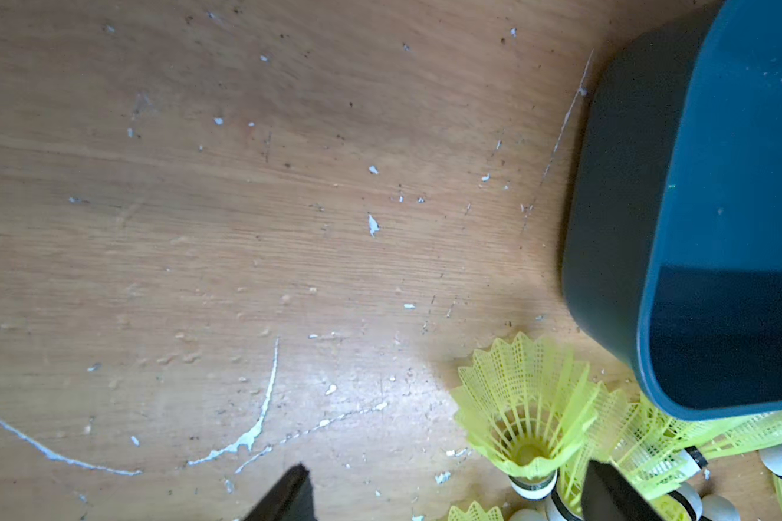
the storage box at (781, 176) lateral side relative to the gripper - right
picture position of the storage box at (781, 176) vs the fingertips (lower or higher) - higher
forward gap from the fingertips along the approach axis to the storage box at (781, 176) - 17.8 cm
